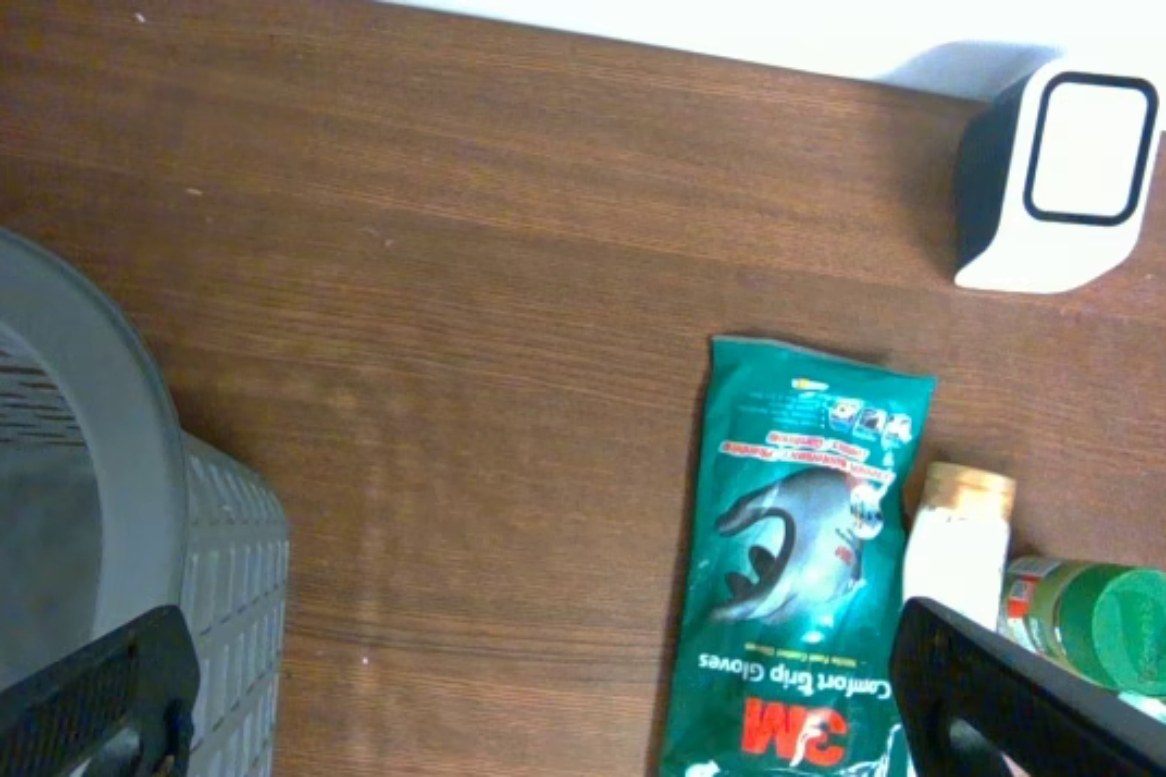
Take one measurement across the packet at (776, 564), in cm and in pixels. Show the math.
True size ≈ 12.6 cm
Edges: (691, 559), (899, 573)
Size in the image = √((899 - 691)² + (573 - 559)²) = 208 px
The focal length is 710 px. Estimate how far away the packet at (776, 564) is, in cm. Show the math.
Depth = focal length × true size / size in the image = 710 × 12.6 / 208 = 43.0 cm
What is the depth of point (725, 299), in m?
0.467
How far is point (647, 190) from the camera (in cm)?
47.5
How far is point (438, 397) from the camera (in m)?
0.442
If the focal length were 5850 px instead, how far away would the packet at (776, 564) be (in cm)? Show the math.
Depth = focal length × true size / size in the image = 5850 × 12.6 / 208 = 354.4 cm
